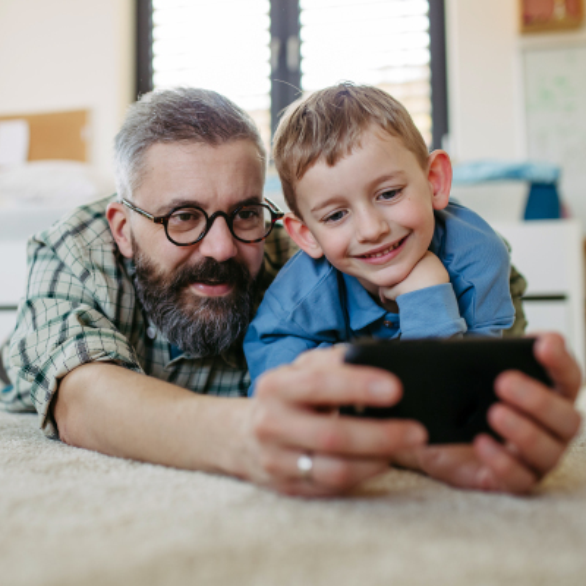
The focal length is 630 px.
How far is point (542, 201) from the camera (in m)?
2.336
